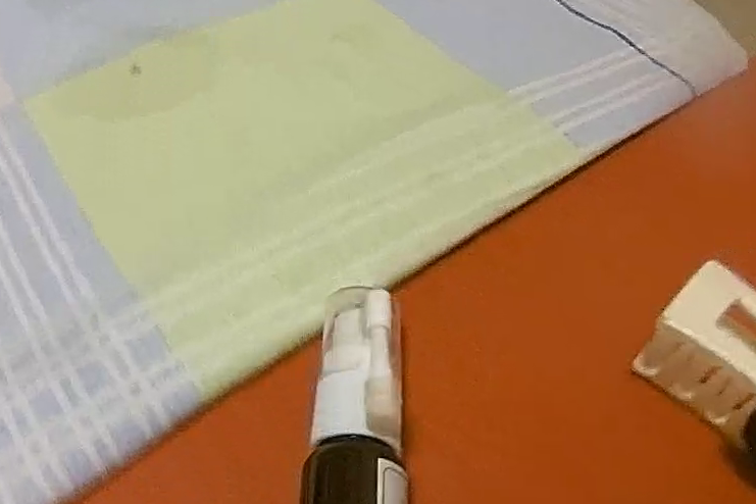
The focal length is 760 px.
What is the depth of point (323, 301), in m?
0.202
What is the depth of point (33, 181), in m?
0.222
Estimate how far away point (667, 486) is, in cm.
18.2
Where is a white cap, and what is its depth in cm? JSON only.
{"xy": [358, 386], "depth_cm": 17.4}
